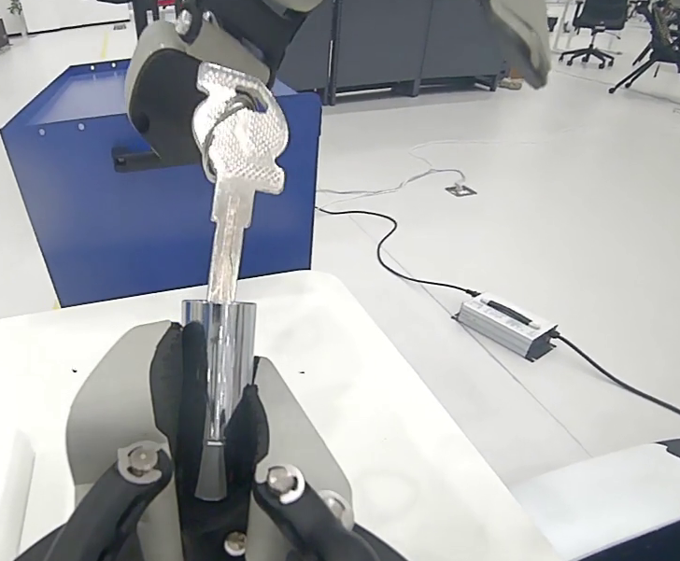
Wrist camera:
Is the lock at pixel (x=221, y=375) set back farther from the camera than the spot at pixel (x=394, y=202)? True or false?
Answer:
False.
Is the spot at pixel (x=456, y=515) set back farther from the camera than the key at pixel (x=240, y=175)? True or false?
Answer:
True.
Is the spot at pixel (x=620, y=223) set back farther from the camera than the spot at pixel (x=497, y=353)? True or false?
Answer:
True.
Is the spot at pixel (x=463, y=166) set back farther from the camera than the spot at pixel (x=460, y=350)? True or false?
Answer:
True.
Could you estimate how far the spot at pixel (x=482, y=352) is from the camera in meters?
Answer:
1.56 m.
